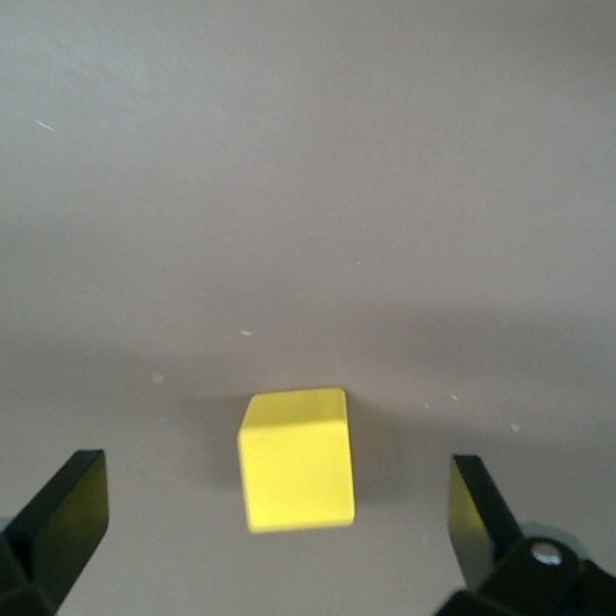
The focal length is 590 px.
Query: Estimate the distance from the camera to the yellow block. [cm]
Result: 26.4 cm
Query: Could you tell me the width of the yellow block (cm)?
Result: 5.0 cm
